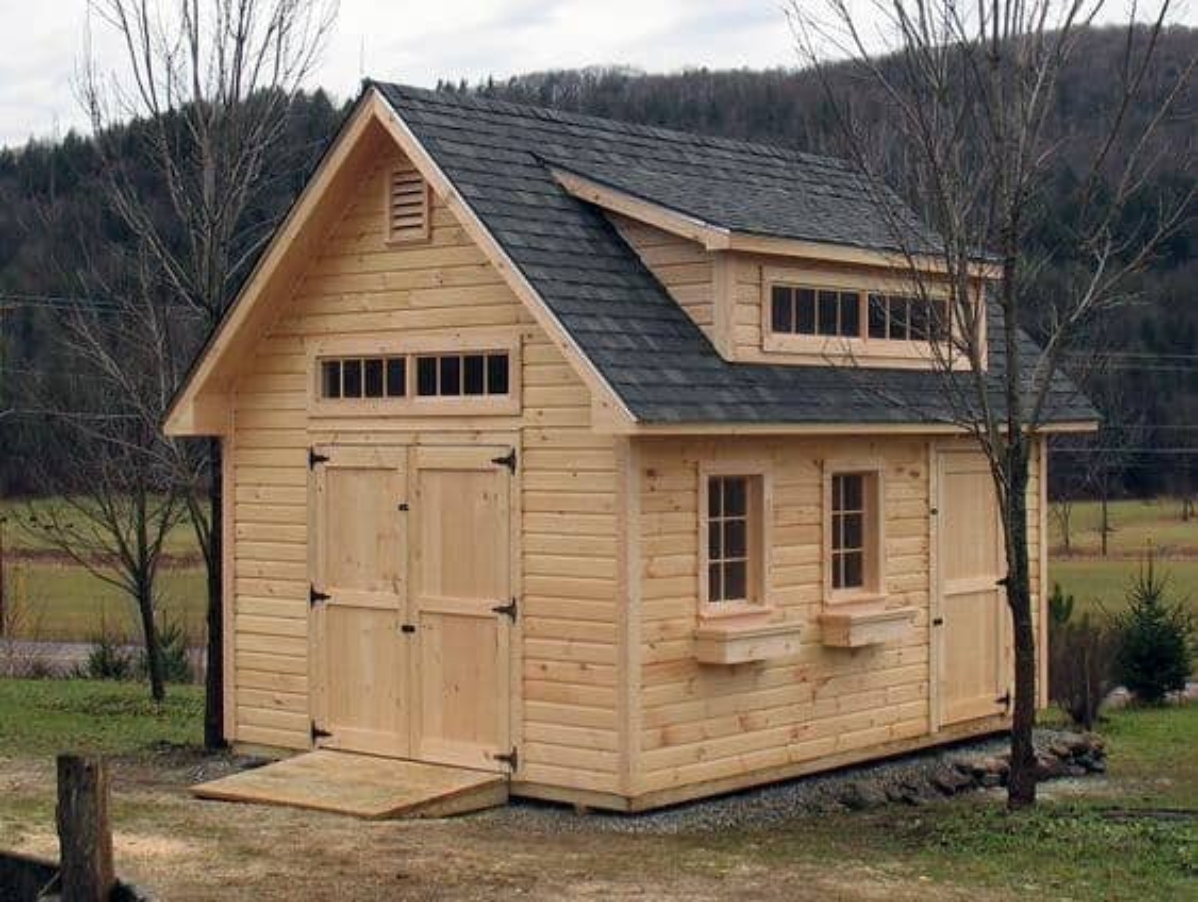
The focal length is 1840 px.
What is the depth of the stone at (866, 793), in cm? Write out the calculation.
Edges: (838, 796), (887, 796)
Physical size ≈ 36.9 cm
Size in pixels = 887 - 838 = 49 px
Distance = focal length * physical size / size in pixels = 1840 * 36.9 / 49 = 1385.6 cm
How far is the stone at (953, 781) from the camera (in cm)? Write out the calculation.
Edges: (931, 782), (973, 782)
Physical size ≈ 33.2 cm
Size in pixels = 973 - 931 = 42 px
Distance = focal length * physical size / size in pixels = 1840 * 33.2 / 42 = 1454.5 cm
